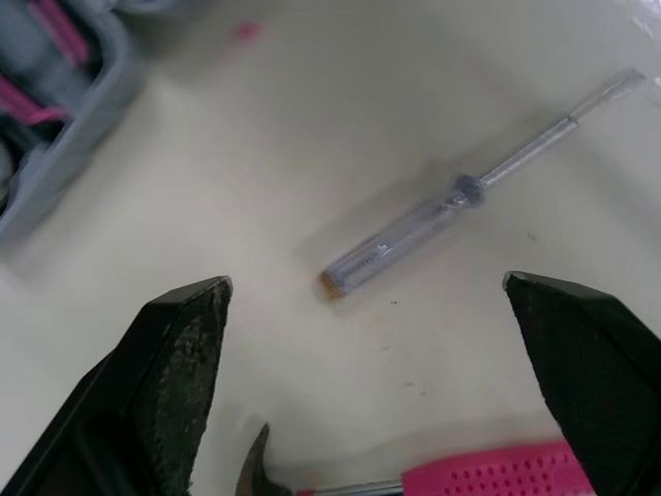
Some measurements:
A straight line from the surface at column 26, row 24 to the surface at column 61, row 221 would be 72 millimetres long.
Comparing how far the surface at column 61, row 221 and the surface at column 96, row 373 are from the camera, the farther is the surface at column 61, row 221.
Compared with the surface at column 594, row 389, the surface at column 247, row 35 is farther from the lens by 75 millimetres.
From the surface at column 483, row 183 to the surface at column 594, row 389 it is 85 millimetres.
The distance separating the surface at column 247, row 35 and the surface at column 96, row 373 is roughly 127 millimetres.
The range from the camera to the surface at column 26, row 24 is 141 millimetres.
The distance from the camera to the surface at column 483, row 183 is 140 millimetres.
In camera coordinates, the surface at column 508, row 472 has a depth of 142 millimetres.
